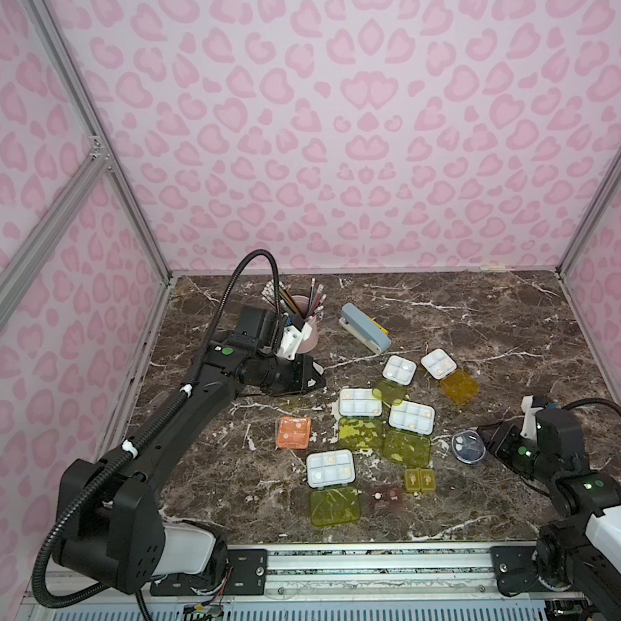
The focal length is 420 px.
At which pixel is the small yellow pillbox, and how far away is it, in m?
(416, 479), 0.839 m
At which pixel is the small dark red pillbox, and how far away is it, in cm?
(386, 494), 84.6 cm
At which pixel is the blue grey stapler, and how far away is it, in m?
(356, 322), 1.052 m
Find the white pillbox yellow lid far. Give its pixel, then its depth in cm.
(461, 387), 99.2 cm
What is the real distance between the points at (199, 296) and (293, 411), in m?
0.46
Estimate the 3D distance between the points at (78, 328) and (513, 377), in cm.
99.6
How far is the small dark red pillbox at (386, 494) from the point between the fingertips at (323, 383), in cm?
26.4
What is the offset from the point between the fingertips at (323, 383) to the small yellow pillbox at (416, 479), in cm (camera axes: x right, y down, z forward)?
18.5, 19.5, 2.6
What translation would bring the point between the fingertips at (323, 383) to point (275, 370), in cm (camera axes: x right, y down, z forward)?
-7.5, -4.3, -11.5
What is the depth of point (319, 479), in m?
0.85
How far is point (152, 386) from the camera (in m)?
1.00
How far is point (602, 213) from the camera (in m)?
1.08
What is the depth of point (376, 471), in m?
0.87
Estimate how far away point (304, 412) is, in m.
0.95
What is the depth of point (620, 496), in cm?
58.1
